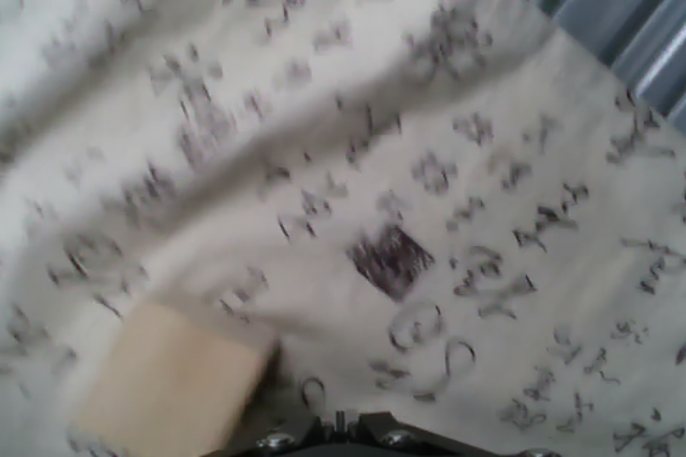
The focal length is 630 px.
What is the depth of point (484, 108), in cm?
31.9
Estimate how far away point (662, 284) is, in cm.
32.2
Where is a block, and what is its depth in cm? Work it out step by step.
Position in the image: (170, 387)
Endpoints: (111, 349), (240, 419)
Apparent span = sqrt((240 - 111)**2 + (419 - 349)**2) = 147 px
Actual span ~ 5.9 cm
Distance = focal length * actual span / apparent span = 630 * 5.9 / 147 = 25.3 cm
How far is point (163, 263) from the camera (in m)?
0.311
